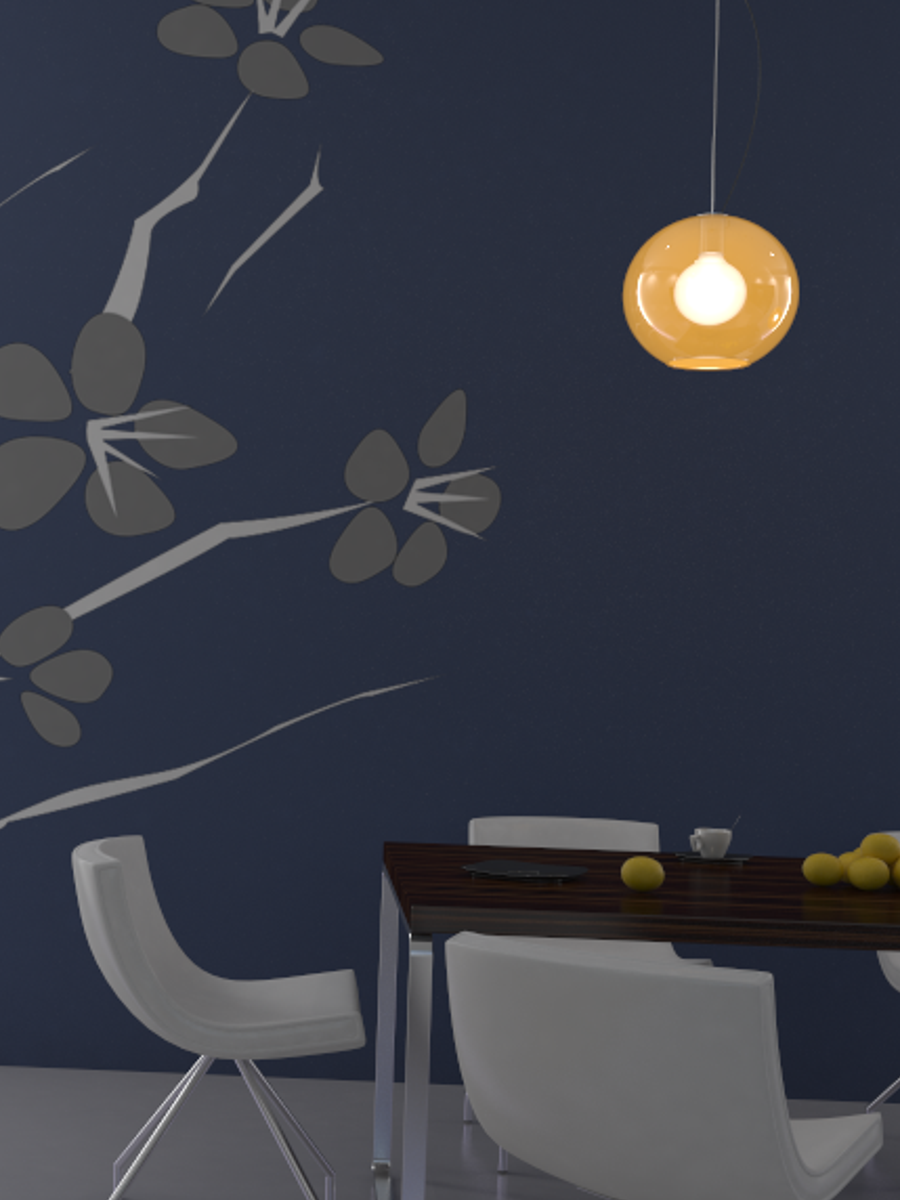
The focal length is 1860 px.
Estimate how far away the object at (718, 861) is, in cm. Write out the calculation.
Edge pixels: (674, 857), (748, 861)
Physical size: about 16.8 cm
Apparent size = sqrt((748 - 674)^2 + (861 - 857)^2) = 74 px
Distance = focal length * physical size / apparent size = 1860 * 16.8 / 74 = 422.3 cm
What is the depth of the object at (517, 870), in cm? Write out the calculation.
Edge pixels: (463, 866), (580, 876)
Physical size: about 24.1 cm
Apparent size = sqrt((580 - 463)^2 + (876 - 866)^2) = 117 px
Distance = focal length * physical size / apparent size = 1860 * 24.1 / 117 = 383.1 cm
